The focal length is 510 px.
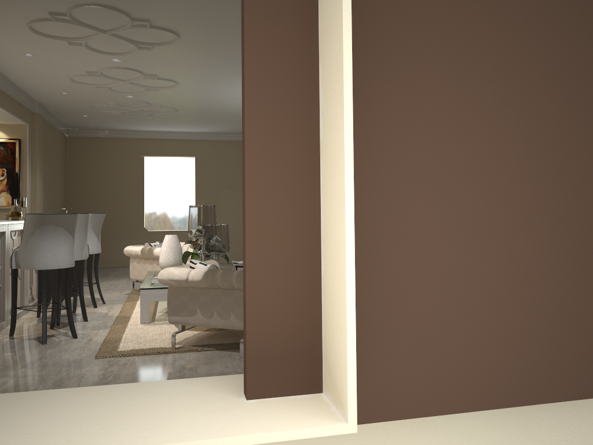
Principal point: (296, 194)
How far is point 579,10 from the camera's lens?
108 centimetres

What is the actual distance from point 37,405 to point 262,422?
395 mm

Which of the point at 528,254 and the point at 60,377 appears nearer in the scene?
the point at 528,254

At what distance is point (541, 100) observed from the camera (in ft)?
3.44

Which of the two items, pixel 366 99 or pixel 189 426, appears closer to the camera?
pixel 189 426

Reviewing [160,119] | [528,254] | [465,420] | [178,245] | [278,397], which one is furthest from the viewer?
[160,119]

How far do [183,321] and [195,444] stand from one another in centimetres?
291

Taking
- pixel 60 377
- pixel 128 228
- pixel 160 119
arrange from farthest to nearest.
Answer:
pixel 128 228 > pixel 160 119 > pixel 60 377

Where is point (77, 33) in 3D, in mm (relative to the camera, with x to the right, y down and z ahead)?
(-1750, -1293, 4104)

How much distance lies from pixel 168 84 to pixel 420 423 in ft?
17.3

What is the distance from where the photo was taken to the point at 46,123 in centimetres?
741

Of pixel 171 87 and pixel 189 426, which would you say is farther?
pixel 171 87

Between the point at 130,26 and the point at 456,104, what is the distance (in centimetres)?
351

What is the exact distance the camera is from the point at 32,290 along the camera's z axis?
16.9 ft

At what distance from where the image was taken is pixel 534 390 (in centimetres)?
102

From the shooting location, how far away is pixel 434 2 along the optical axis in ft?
3.28

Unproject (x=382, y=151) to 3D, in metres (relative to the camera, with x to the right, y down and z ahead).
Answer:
(0.16, -0.08, 0.96)

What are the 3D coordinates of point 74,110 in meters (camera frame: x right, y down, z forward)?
(-3.14, -1.19, 7.25)

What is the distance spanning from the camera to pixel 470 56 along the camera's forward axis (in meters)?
1.01

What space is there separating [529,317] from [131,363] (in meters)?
2.74

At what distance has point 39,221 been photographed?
12.1 feet

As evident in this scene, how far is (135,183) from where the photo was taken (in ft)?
29.8

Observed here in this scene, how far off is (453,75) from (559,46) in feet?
0.83
